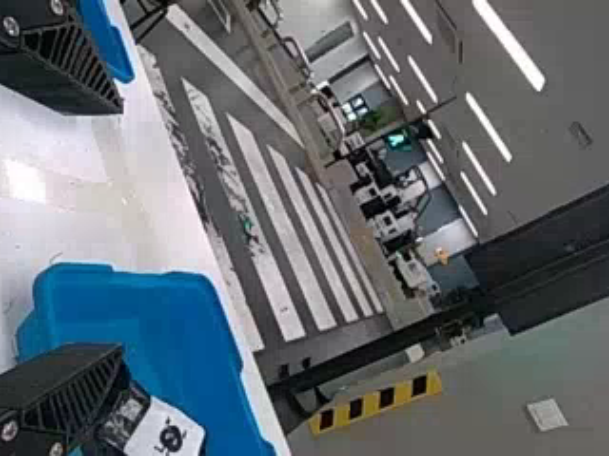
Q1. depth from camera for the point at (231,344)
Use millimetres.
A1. I'd estimate 480 millimetres.

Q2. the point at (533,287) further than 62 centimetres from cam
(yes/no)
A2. Yes

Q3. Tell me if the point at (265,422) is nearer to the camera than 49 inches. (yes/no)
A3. Yes

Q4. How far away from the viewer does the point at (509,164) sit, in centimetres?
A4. About 637.5 centimetres from the camera.

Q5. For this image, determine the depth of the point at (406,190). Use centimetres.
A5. About 916.5 centimetres.

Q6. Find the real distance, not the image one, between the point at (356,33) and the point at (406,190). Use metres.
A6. approx 3.389 metres

